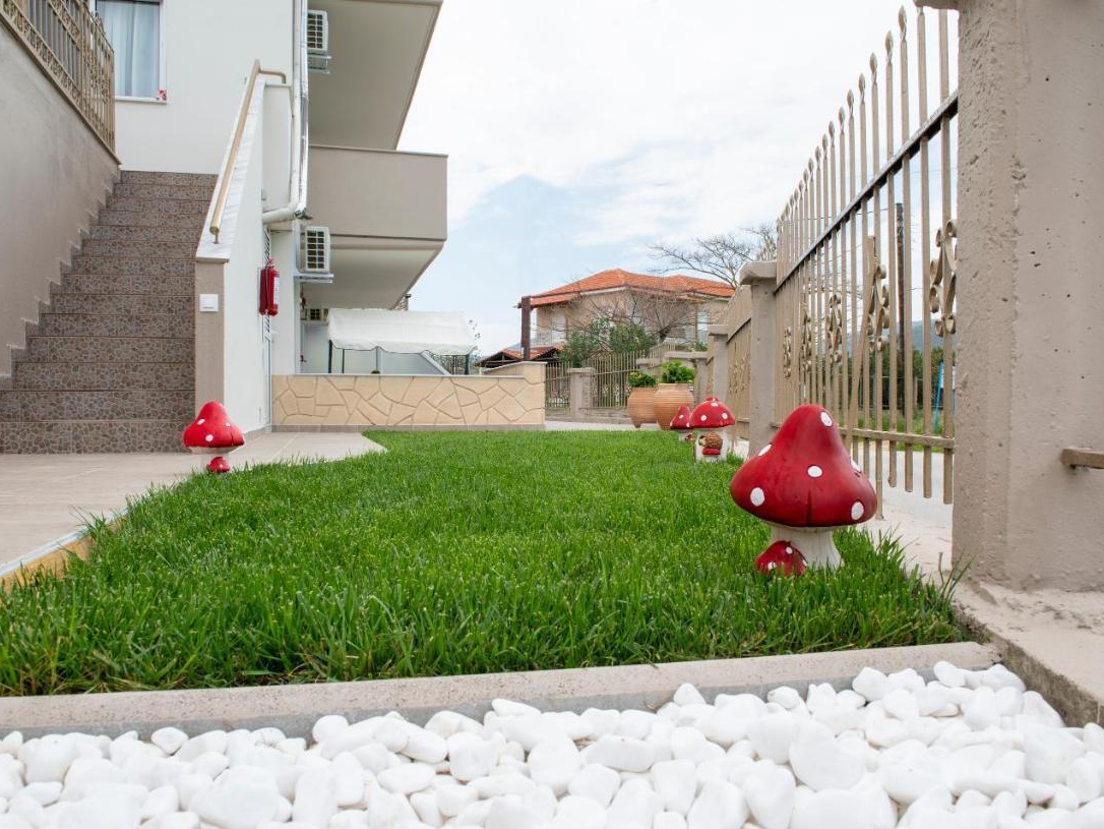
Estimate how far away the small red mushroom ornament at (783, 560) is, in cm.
233.0
